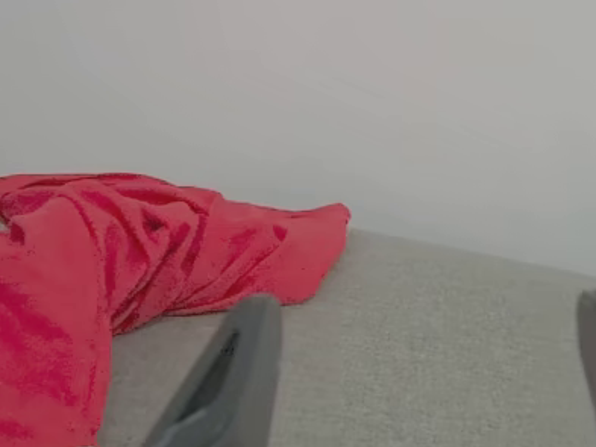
> how far apart point [269, 67] and point [429, 282]
Give it in mm. Tell me briefly.
About 254 millimetres.
> Looking at this photo, what's the depth of point [217, 215] in mm? Tell me briefly.
Looks like 384 millimetres.
> Measure point [429, 191] to point [466, 394], straight line. Give it in mm. Tell me briefly.
The distance is about 310 millimetres.
> Is the separation between point [219, 93] and the camera under 1000 millimetres?
Yes.
> Farther one, point [429, 282] or point [269, 67]? Tell me briefly.
Point [269, 67] sits farther back.
